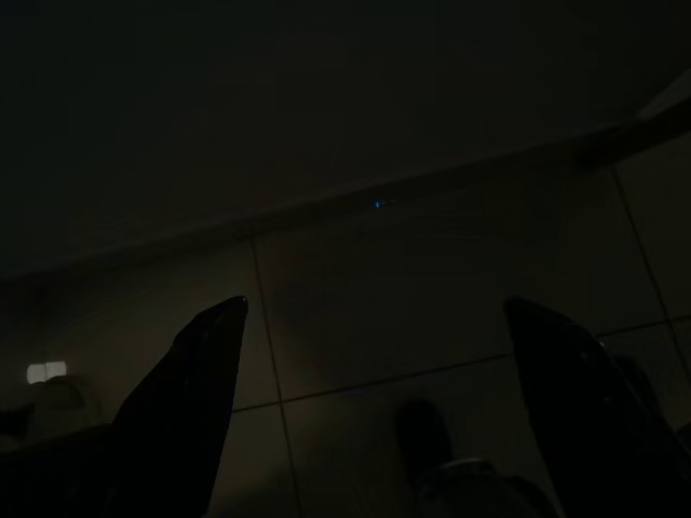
The z-distance from the camera to point (381, 379) is 62.9 cm.
The range from the camera to point (622, 326) is 62.8 cm.
The range from the camera to point (350, 385) is 63.2 cm.
In this image, the depth of point (183, 348) is roughly 8.3 cm.
